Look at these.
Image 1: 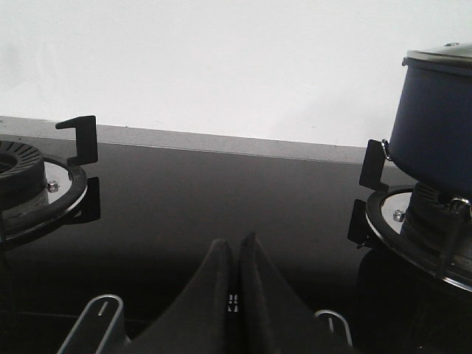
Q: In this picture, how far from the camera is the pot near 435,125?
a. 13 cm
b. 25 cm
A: b
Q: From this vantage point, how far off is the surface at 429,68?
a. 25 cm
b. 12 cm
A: a
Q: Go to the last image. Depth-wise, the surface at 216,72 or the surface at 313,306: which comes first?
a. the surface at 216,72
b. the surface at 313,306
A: b
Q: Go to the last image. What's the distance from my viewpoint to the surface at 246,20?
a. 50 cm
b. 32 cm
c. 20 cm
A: a
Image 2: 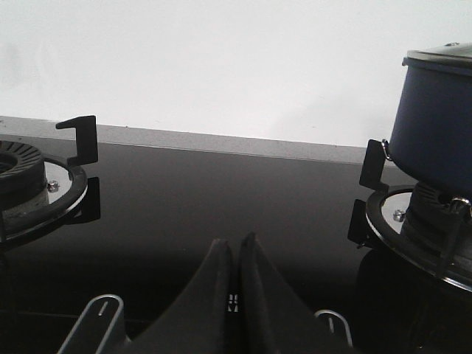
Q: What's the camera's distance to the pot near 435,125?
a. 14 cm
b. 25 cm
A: b
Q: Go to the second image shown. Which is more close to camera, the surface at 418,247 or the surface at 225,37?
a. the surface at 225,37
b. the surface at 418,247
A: b
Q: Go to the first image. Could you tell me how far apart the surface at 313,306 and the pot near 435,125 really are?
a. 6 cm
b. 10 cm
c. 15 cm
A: c
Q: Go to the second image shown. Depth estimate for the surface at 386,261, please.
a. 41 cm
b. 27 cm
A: b
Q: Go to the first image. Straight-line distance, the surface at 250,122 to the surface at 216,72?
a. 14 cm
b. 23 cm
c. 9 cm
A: c
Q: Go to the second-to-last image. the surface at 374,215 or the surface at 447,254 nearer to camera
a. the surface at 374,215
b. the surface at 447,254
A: b
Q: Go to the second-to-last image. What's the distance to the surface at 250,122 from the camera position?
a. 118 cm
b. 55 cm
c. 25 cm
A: b
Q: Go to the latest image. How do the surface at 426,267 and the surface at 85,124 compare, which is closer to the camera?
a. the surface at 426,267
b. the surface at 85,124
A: a
